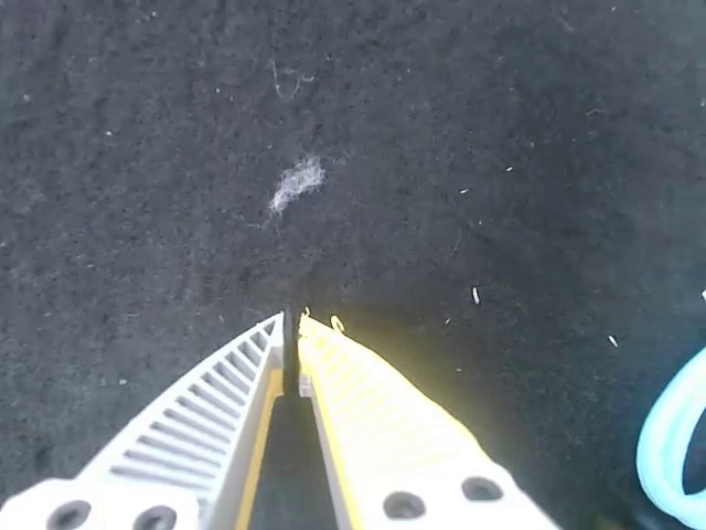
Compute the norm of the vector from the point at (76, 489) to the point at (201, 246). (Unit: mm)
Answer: 73mm
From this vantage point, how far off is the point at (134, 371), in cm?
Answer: 13.2cm
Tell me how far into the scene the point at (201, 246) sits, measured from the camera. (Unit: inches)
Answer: 5.3in
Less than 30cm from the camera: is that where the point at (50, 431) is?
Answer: yes
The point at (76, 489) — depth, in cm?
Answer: 7.2cm
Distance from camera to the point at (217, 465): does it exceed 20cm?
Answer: no
